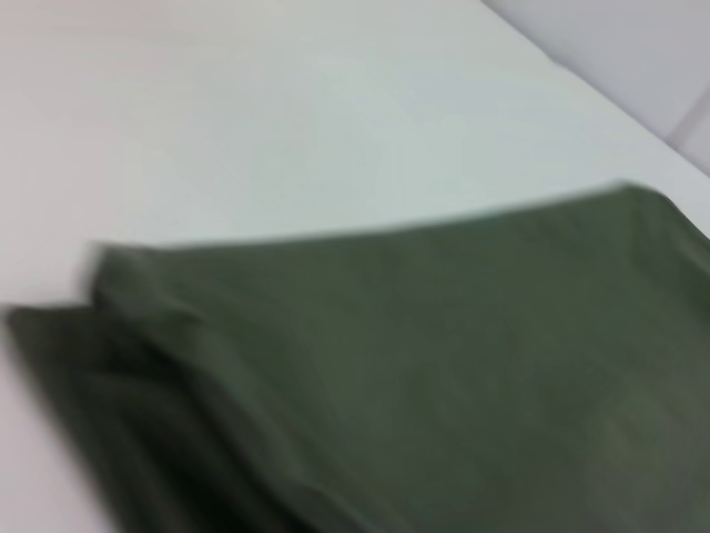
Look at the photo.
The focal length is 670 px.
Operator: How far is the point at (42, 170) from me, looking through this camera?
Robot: 324 mm
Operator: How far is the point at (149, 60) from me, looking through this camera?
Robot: 446 mm
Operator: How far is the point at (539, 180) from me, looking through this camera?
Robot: 582 mm
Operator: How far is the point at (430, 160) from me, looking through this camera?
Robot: 519 mm
